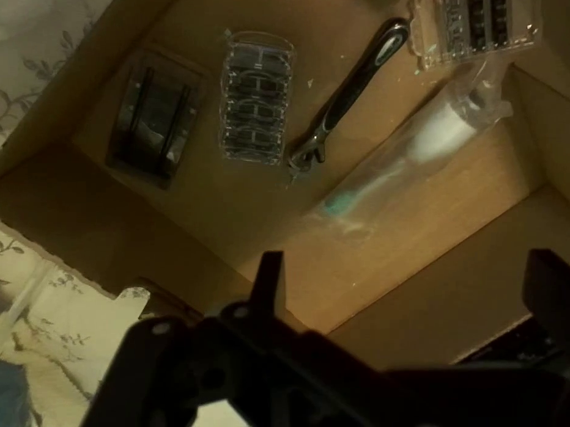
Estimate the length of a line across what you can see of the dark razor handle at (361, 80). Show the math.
Real size ≈ 12.3 cm
Edge pixels: (298, 170), (405, 21)
Size in pixels = √((405 − 298)² + (170 − 21)²) = 183 px
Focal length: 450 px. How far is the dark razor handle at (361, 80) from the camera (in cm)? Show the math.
Depth = focal length × real size / size in pixels = 450 × 12.3 / 183 = 30.2 cm
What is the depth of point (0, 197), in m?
0.259
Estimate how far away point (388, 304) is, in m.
0.382
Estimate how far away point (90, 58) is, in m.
0.233
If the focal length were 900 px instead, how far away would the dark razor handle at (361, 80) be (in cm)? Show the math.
Depth = focal length × real size / size in pixels = 900 × 12.3 / 183 = 60.5 cm
